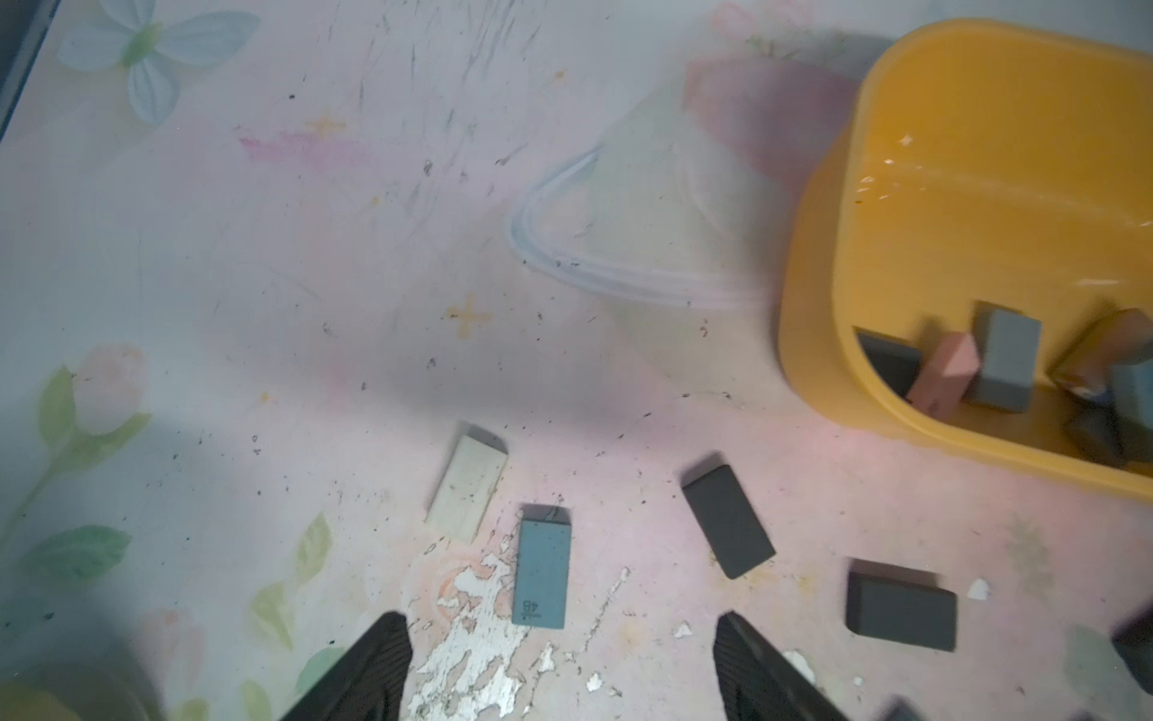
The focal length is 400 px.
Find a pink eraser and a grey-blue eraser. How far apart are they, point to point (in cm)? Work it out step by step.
Pink eraser: pixel (946, 374), depth: about 18.7 cm
Grey-blue eraser: pixel (546, 539), depth: about 19.2 cm
Offset across the image: about 20.0 cm
Depth offset = 19.2 - 18.7 = 0.5 cm
Straight-line distance = sqrt(offset across the image^2 + depth offset^2) = sqrt(20.0^2 + 0.5^2) = 20.0 cm
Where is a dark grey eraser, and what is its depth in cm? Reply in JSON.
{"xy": [902, 611], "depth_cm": 18.6}
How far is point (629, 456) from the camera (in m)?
0.206
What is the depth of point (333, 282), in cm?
21.9
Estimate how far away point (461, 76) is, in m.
0.236
